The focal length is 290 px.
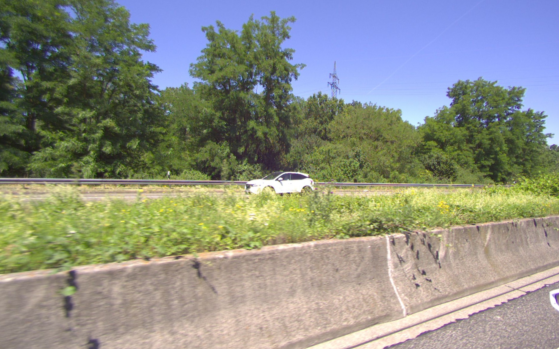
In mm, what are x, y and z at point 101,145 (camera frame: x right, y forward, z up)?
(-13218, 21761, 2079)

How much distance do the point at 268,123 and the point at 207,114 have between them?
18.5 feet

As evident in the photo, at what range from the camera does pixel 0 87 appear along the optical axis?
19339 millimetres

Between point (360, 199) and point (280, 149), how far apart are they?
26592 millimetres

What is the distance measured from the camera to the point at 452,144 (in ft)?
180

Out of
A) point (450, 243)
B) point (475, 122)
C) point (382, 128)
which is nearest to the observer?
point (450, 243)

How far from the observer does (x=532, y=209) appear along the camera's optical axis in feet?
17.7

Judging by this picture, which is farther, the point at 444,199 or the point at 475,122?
the point at 475,122

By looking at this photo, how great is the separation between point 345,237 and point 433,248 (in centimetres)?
154

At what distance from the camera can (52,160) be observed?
19169mm

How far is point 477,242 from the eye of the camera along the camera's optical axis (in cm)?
442

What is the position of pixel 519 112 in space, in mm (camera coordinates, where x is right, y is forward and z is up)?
(46194, 56374, 11499)

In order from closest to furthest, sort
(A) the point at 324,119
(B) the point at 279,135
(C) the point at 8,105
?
(C) the point at 8,105 < (B) the point at 279,135 < (A) the point at 324,119

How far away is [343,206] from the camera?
15.3ft

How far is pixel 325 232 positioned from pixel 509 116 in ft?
215

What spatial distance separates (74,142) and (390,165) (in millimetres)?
37890

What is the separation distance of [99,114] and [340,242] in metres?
23.5

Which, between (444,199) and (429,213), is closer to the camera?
(429,213)

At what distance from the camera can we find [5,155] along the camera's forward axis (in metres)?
17.8

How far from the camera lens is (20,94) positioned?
19639 millimetres

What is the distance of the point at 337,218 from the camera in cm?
350

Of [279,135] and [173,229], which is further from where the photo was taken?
[279,135]

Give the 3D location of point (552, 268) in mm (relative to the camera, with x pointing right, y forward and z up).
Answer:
(4695, 5027, -1552)
